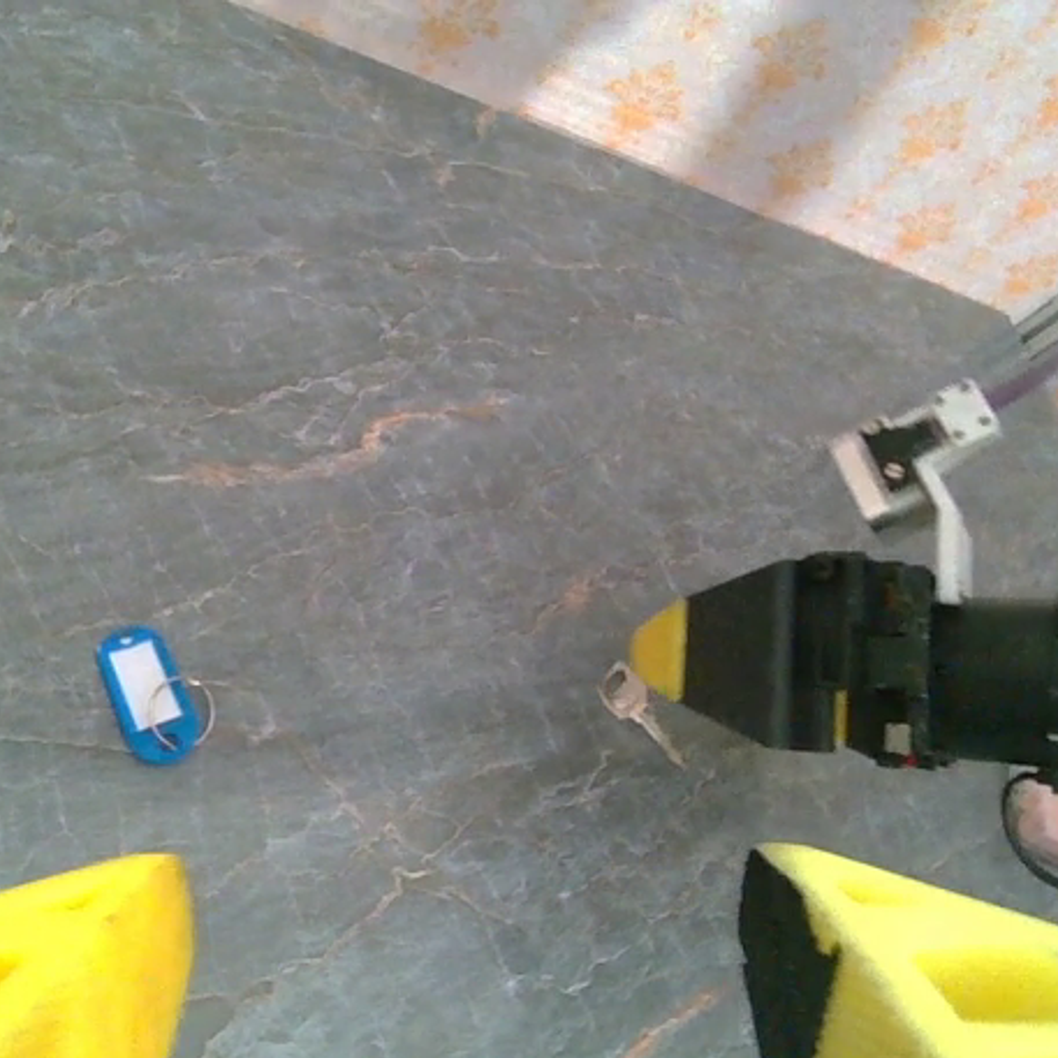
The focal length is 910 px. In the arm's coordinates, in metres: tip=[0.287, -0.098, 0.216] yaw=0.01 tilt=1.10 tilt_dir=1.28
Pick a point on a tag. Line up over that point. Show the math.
Tag: pixel (142, 677)
Where the gripper would land: (97, 1040)
Gap right in the picture ≈ -0.007 m (measured parallel to the ground, though from here the point appears right of the landing spot)
Gap up in the picture ≈ 0.104 m
Picture right, in the arm's axes = (cos(yaw), sin(yaw)) = (cos(0.01), sin(0.01)) = (1.000, 0.010)
Picture up, in the arm's axes = (-sin(yaw), cos(yaw)) = (-0.010, 1.000)
Move = gap right × picture right + gap up × picture up = -0.007 × (1.000, 0.010) + 0.104 × (-0.010, 1.000) = (-0.008, 0.104) m
Goal = tip + move = (0.287, -0.098) + (-0.008, 0.104) = (0.279, 0.006) m
Distance to move = √((-0.008)² + 0.104²) = 0.104 m
Lined up before moving (within 0.02 m)? 0.104 ≥ 0.02, so no
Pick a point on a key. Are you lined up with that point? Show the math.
Key: pixel (614, 688)
Where the gripper would land: (97, 1040)
Gap right in the picture ≈ 0.186 m
Gap up in the picture ≈ 0.141 m
Picture right, in the arm's axes = (cos(yaw), sin(yaw)) = (cos(0.01), sin(0.01)) = (1.000, 0.010)
Picture up, in the arm's axes = (-sin(yaw), cos(yaw)) = (-0.010, 1.000)
Move = gap right × picture right + gap up × picture up = 0.186 × (1.000, 0.010) + 0.141 × (-0.010, 1.000) = (0.185, 0.143) m
Goal = tip + move = (0.287, -0.098) + (0.185, 0.143) = (0.472, 0.045) m
Distance to move = √(0.185² + 0.143²) = 0.234 m
Lined up (within 0.02 m)? 0.234 ≥ 0.02, so no
